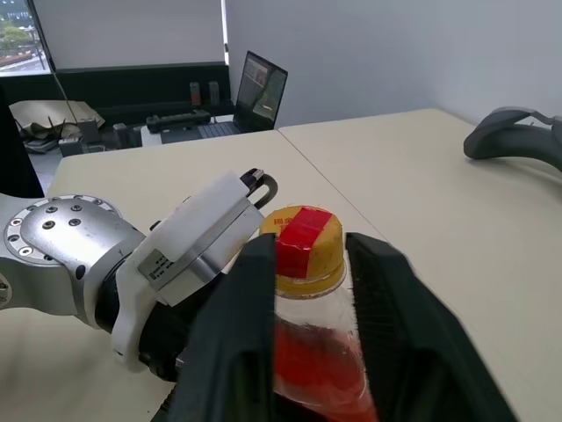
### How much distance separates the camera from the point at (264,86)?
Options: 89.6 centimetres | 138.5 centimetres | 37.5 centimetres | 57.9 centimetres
89.6 centimetres

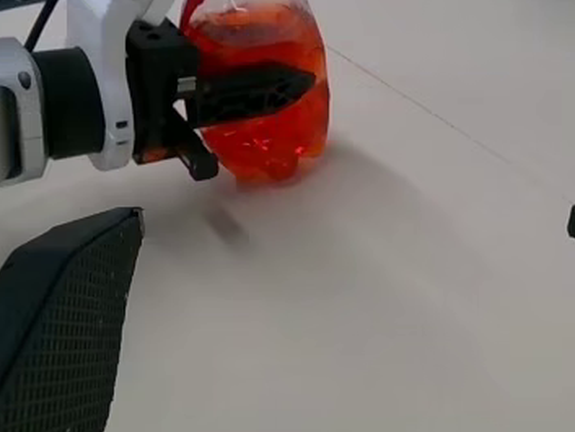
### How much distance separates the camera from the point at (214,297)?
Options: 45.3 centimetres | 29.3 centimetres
29.3 centimetres

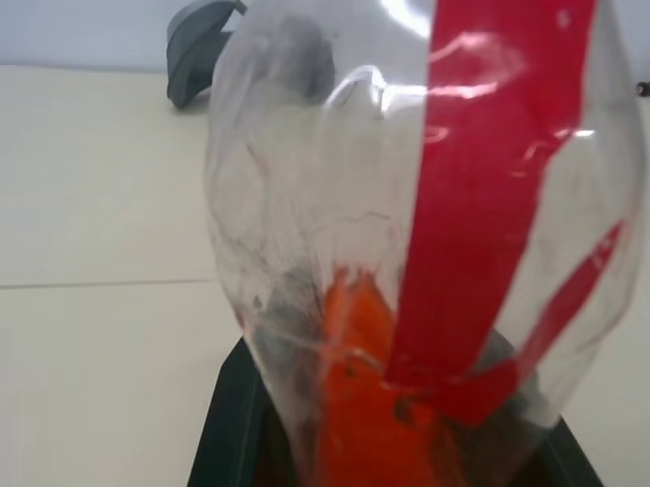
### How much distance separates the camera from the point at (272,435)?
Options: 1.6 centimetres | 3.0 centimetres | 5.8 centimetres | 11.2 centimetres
5.8 centimetres

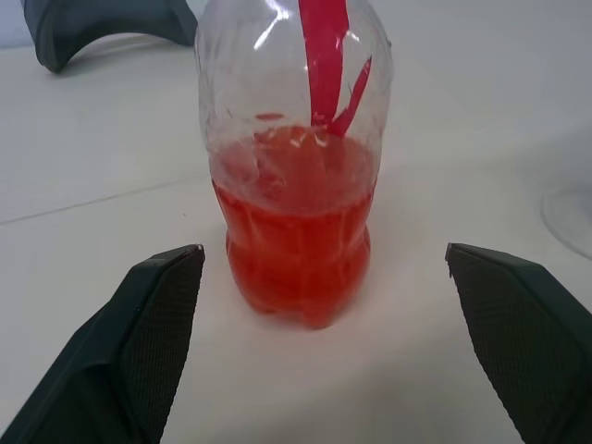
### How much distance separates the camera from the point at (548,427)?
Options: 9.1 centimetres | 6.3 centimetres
6.3 centimetres

